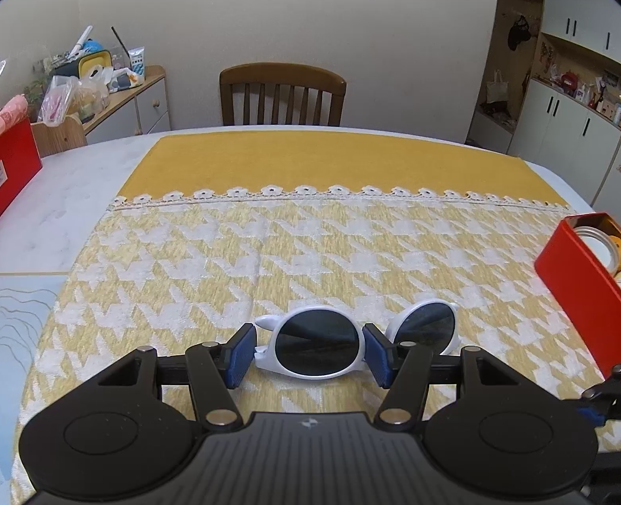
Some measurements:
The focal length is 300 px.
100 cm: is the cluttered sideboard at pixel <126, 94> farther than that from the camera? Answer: no
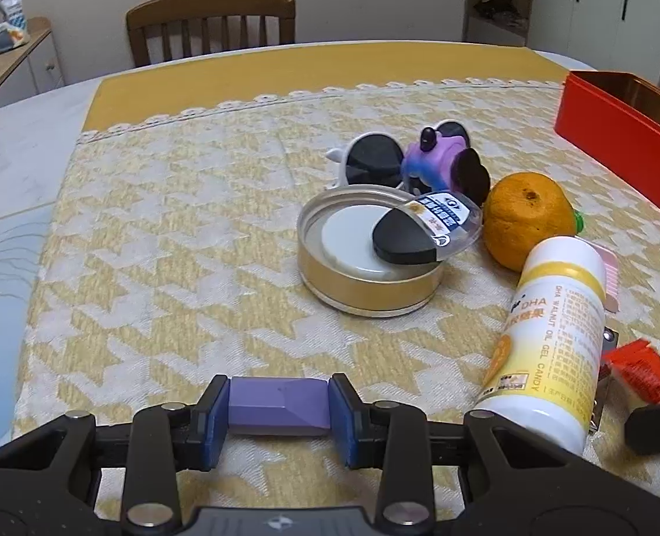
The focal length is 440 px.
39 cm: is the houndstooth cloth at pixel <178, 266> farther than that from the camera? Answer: no
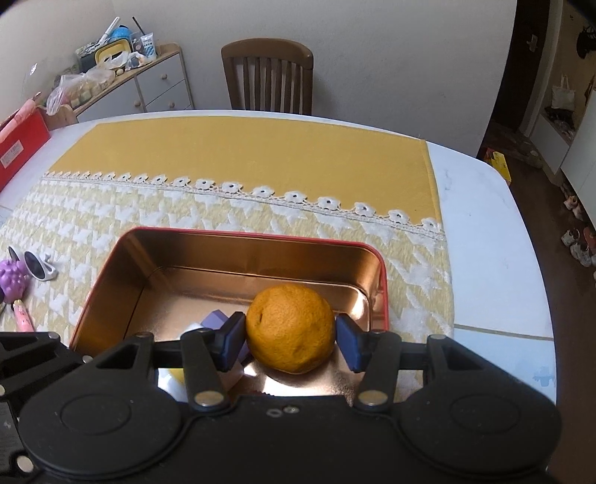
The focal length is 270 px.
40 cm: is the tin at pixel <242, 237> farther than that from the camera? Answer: no
